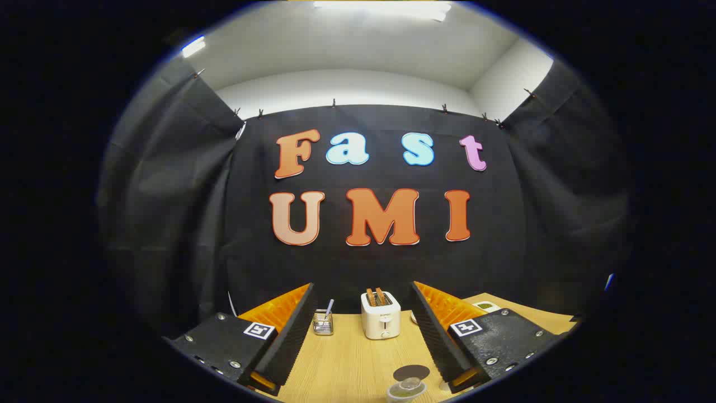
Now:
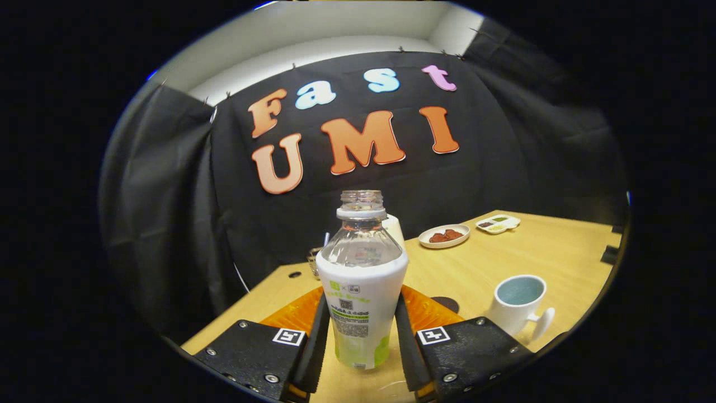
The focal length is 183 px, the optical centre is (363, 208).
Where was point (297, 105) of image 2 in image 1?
[328, 157]
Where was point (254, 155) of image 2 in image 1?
[272, 197]
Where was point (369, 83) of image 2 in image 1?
[405, 150]
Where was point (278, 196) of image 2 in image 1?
[288, 246]
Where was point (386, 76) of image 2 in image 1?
[423, 144]
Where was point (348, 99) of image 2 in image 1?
[379, 165]
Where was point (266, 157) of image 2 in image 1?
[284, 205]
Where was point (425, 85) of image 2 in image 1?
[457, 162]
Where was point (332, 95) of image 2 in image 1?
[365, 156]
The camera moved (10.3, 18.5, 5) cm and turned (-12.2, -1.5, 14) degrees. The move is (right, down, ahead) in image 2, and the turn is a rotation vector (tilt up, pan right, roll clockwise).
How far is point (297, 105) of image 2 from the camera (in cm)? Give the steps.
In image 1: (328, 157)
Lens distortion: too large to triangulate
Depth by eye ≈ 77.4 cm
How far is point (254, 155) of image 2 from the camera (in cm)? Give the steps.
In image 1: (272, 197)
Lens distortion: too large to triangulate
Depth by eye ≈ 78.3 cm
